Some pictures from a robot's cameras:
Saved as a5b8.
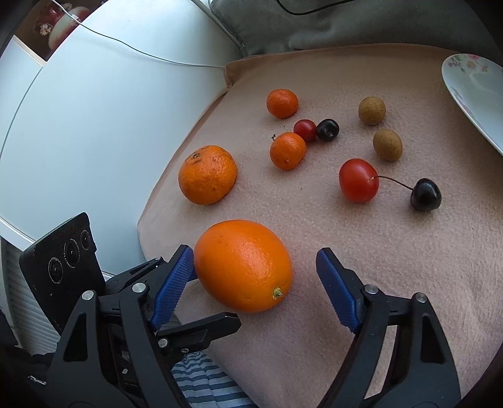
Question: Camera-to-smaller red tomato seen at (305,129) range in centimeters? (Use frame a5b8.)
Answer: 18.1cm

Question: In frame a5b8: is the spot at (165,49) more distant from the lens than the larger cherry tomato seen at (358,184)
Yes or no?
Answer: Yes

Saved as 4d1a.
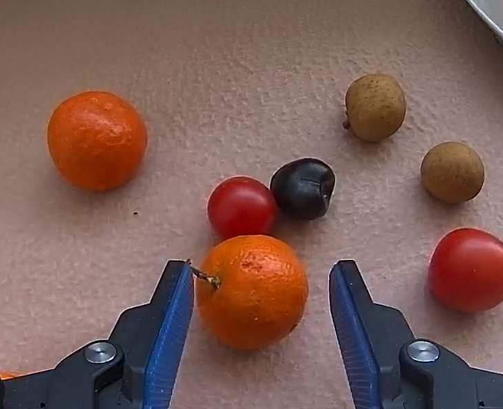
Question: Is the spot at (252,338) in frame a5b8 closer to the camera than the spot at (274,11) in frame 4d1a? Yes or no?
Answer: Yes

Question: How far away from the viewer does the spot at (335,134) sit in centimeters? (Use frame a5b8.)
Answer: 16.6cm

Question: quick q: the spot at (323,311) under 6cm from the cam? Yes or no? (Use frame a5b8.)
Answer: No

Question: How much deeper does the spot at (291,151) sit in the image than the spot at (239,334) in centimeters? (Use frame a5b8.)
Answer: 3.7cm

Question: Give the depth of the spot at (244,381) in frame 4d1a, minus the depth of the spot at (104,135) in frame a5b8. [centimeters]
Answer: -12.8cm

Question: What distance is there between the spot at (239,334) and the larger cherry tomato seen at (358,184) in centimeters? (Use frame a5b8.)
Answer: 14.8cm

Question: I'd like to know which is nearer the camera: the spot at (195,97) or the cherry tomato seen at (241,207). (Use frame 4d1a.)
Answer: The cherry tomato seen at (241,207)

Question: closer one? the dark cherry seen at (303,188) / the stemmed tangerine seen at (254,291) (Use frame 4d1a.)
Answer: The stemmed tangerine

